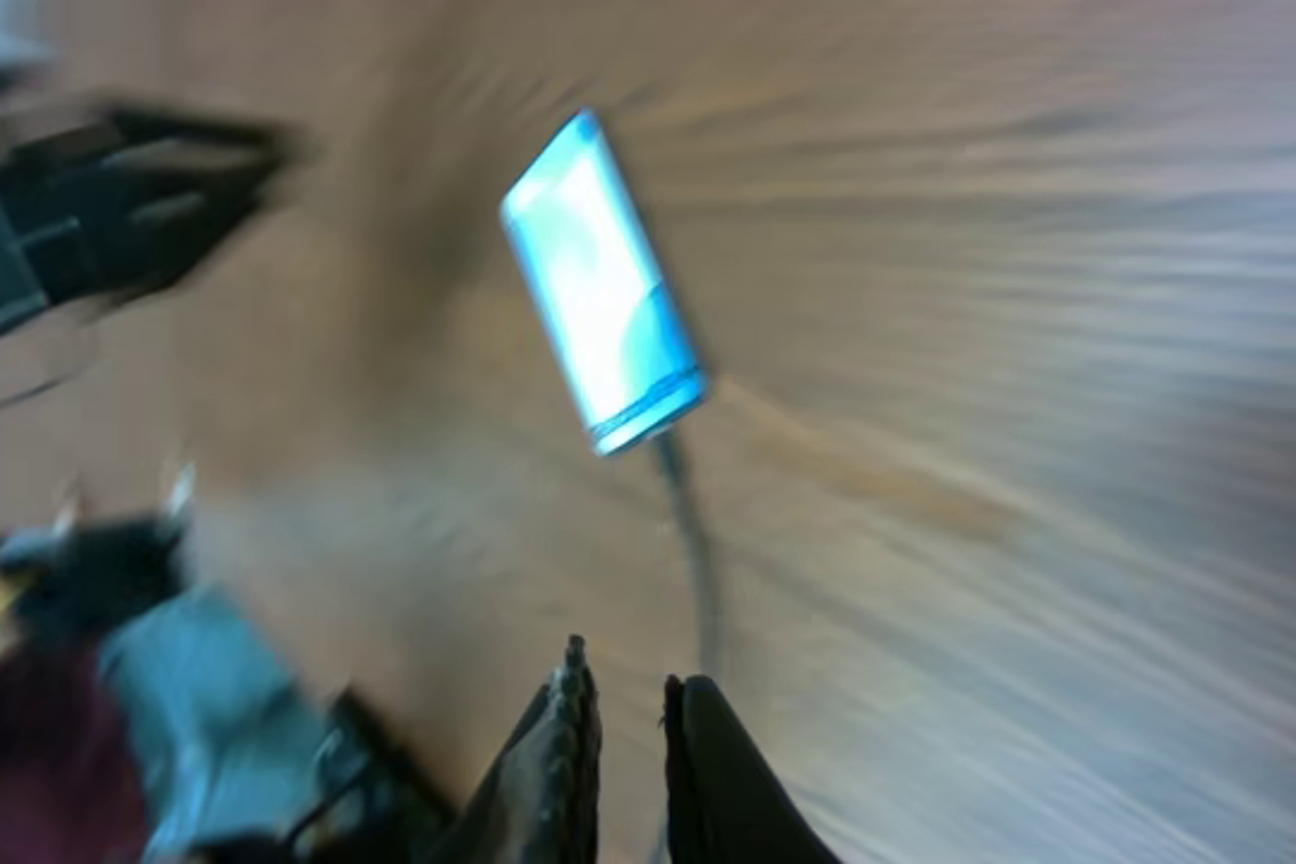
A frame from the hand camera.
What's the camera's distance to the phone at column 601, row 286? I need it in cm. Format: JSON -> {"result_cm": 38.3}
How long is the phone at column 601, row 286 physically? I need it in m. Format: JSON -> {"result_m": 0.159}
